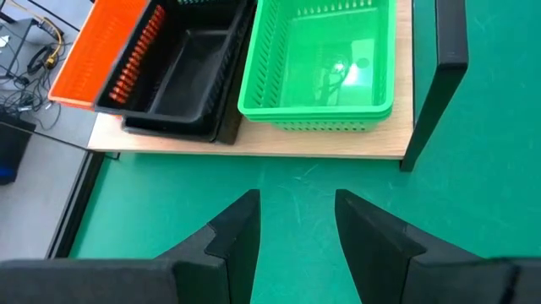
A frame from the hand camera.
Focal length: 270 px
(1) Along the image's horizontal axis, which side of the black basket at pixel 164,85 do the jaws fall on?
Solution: right
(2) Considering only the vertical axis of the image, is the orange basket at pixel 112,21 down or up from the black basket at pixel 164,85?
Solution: up
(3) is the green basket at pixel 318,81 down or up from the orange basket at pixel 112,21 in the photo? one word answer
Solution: down
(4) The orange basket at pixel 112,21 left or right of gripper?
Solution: left
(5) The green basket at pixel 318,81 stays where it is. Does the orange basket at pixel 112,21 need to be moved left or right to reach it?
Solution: right
